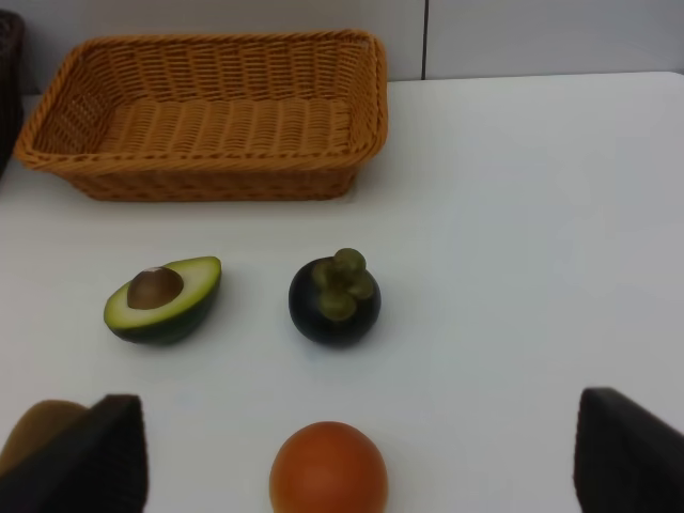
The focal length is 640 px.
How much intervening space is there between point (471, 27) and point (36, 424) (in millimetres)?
519

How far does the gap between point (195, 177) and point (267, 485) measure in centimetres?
25.6

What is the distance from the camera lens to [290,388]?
0.43 metres

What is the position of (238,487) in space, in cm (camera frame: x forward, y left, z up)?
(38.9, 6.0, -13.6)

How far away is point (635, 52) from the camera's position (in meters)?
0.66

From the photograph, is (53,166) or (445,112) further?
(445,112)

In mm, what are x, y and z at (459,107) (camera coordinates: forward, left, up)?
(648, -120, 154)

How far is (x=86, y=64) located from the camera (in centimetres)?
62.8

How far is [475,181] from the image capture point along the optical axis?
569mm

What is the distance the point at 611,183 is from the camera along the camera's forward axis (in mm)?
556

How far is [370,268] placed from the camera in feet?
1.66

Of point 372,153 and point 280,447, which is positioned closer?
point 280,447

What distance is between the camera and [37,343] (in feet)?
1.55

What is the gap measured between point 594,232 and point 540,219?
43 mm

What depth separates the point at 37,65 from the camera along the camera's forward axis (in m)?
0.69

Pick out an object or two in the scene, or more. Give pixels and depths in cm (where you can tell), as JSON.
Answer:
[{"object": "dark basket", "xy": [8, 55]}, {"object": "kiwi", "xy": [33, 425], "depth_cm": 36.9}, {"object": "orange fruit", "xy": [326, 472], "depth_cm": 33.2}]

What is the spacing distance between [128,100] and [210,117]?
94 millimetres

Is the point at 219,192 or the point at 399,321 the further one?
the point at 219,192
